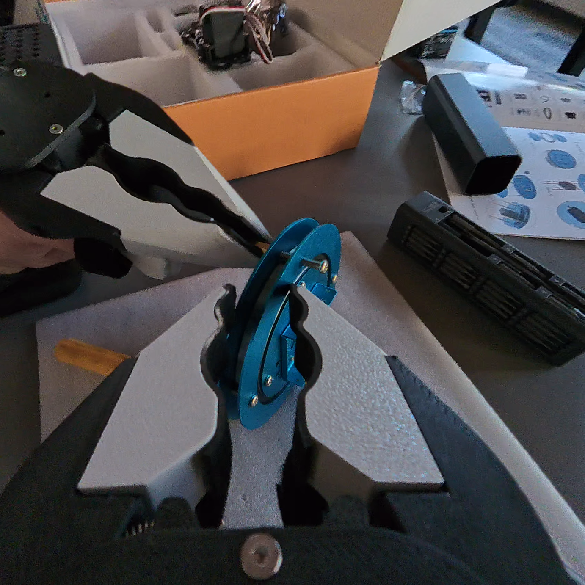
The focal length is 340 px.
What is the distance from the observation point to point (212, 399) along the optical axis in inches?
3.08

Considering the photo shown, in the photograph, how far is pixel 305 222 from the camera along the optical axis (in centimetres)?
17.1

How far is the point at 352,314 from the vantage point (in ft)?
0.912

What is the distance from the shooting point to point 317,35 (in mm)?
444

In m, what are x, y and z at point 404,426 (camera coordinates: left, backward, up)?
(-0.024, -0.075, -0.030)

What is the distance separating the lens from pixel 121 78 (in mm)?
383

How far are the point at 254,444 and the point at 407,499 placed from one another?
16.5 cm

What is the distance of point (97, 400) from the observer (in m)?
0.076

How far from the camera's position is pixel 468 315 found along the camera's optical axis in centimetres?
28.9

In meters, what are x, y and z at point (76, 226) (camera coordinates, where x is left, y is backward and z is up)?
(0.093, -0.143, 0.028)

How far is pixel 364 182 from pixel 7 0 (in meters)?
1.977

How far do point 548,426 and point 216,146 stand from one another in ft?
1.161

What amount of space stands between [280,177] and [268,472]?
305mm

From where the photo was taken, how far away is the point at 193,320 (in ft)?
0.351

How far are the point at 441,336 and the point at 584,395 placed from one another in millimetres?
101

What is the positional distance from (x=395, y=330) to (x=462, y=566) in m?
0.230

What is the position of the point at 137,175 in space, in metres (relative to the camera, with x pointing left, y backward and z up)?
(0.079, -0.174, 0.059)

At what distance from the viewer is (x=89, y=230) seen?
0.473 ft
